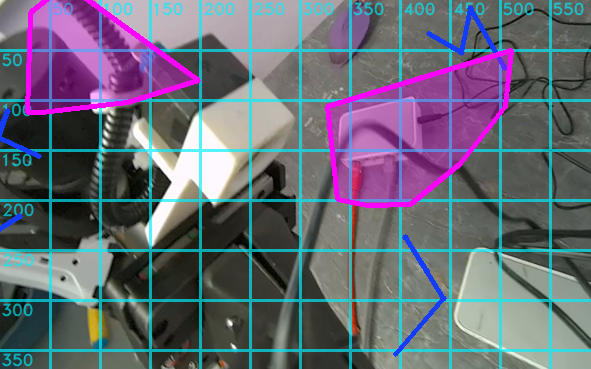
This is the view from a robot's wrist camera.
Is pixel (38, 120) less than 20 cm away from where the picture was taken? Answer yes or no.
yes

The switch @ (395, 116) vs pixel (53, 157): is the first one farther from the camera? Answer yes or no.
yes

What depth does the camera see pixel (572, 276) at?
I'd say 32.2 cm.

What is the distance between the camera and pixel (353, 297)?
Close to 43.3 cm.

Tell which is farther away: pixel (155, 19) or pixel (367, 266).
That would be pixel (155, 19).

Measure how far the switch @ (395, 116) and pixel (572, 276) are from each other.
22.8 cm or so.

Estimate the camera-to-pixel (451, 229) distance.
Roughly 40.4 cm.

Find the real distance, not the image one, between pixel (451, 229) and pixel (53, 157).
About 36.2 cm apart.

